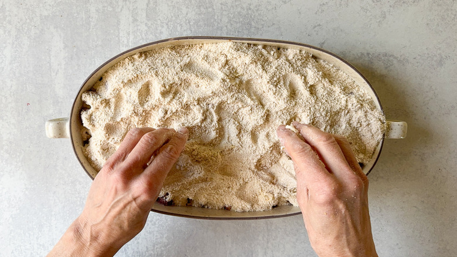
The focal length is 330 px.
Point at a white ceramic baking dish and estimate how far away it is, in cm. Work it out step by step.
Location: (201, 212)
Edge pixels: (45, 127), (406, 124)
Size in the image = √((406 − 45)² + (127 − 124)²) = 361 px
Real size ≈ 42.0 cm
Depth = focal length × real size ÷ size in the image = 330 × 42.0 ÷ 361 = 38.4 cm
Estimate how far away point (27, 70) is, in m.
0.474
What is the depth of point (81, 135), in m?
0.393
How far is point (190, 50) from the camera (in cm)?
38.8
